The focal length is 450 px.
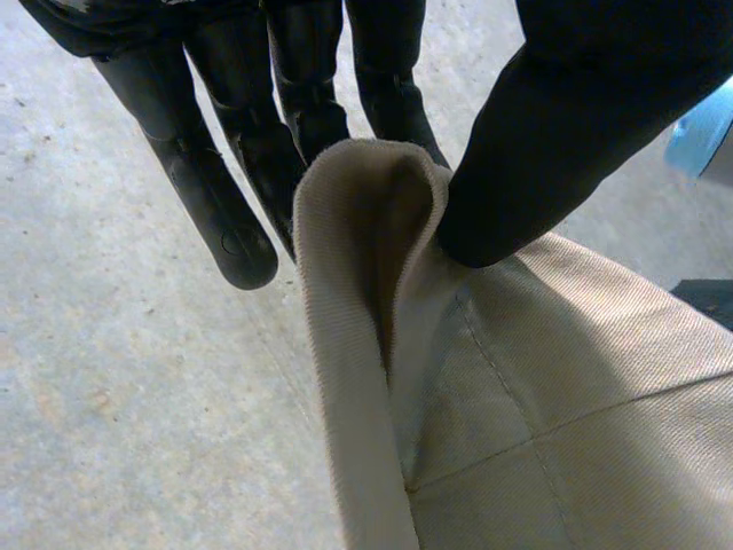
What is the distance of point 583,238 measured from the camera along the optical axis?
1.042 m

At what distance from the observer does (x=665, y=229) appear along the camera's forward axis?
45.60 inches

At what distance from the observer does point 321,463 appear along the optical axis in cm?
73.2

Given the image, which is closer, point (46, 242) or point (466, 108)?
point (46, 242)

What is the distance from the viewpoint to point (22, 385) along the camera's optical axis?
0.604m

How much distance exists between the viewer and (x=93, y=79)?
0.712m

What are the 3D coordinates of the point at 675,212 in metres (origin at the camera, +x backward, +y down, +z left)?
(-1.184, -0.176, -0.817)

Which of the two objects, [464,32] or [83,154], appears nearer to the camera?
[83,154]

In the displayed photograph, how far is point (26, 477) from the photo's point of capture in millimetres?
587

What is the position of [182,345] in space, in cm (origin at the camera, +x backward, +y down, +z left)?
(-68.7, 10.2, 28.3)

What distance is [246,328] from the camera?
72.7 centimetres

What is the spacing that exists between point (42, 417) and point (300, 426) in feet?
1.176

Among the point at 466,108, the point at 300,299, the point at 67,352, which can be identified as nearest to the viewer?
the point at 67,352

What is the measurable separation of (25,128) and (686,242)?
145.4 centimetres

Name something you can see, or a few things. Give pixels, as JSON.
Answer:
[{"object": "cloth", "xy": [378, 219]}]

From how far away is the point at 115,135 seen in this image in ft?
2.322

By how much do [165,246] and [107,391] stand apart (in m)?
0.228

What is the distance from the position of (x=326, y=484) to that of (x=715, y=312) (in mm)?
656
